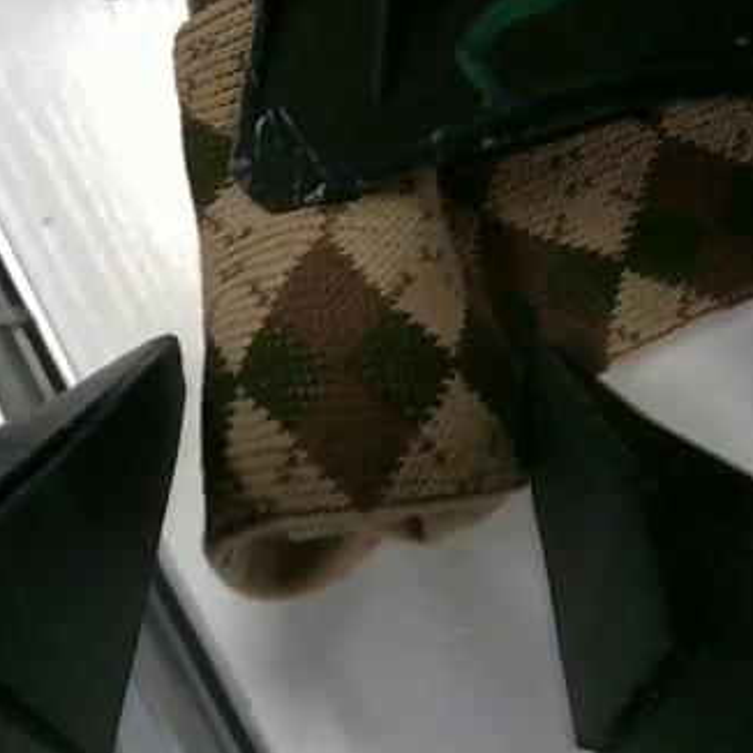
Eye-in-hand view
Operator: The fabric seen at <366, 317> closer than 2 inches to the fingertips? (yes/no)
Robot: yes
